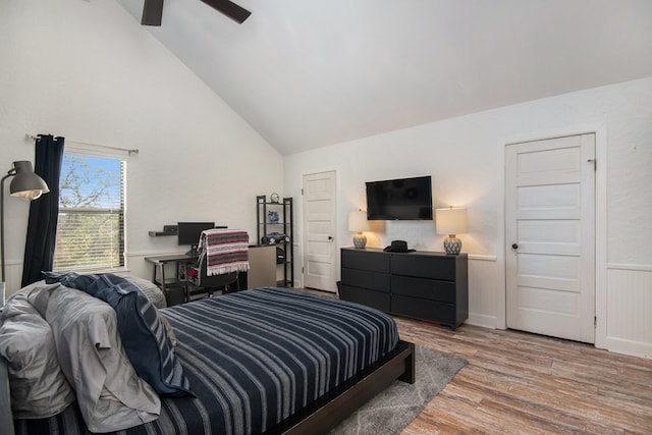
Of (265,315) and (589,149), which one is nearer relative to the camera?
(265,315)

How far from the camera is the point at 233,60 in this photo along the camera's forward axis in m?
4.24

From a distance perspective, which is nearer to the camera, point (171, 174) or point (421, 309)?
point (421, 309)

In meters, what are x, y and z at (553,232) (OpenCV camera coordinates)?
(2.33, 0.16, 3.28)

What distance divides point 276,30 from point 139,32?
1.96 m

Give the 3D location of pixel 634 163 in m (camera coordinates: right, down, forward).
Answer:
(2.76, -0.48, 2.87)

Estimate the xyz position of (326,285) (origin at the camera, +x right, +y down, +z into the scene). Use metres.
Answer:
(0.01, 1.14, 5.36)

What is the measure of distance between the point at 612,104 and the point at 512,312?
224 cm

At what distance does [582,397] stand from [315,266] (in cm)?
389

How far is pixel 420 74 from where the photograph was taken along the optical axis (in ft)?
11.5

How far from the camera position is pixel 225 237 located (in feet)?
12.5

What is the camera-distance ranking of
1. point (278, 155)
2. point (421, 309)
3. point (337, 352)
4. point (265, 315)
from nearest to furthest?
point (337, 352), point (265, 315), point (421, 309), point (278, 155)

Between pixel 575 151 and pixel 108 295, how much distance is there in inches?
155

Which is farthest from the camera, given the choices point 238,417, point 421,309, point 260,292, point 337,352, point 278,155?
point 278,155

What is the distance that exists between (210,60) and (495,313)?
4.80m

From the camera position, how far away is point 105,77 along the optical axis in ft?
12.7

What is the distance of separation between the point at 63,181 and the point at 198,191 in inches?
60.8

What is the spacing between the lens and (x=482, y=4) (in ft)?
8.77

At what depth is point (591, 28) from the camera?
2.59m

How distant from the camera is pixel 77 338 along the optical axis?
1126 millimetres

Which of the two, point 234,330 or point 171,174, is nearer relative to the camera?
point 234,330

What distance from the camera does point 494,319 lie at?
11.8 ft

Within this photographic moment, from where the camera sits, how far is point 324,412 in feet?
5.22
